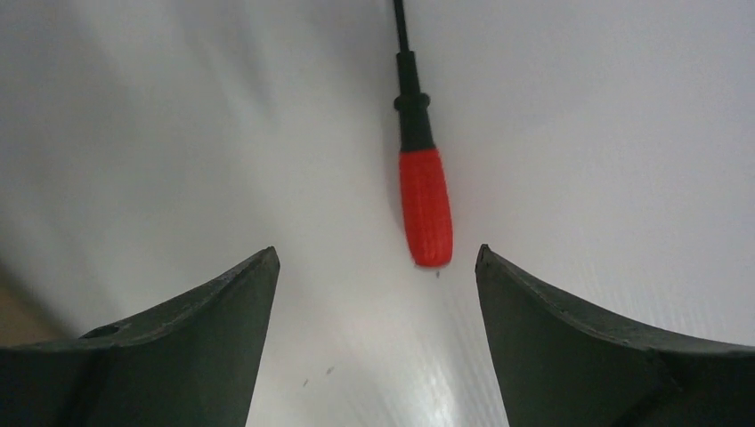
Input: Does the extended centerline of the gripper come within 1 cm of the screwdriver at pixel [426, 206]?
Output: No.
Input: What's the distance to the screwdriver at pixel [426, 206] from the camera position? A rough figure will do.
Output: 18 cm.
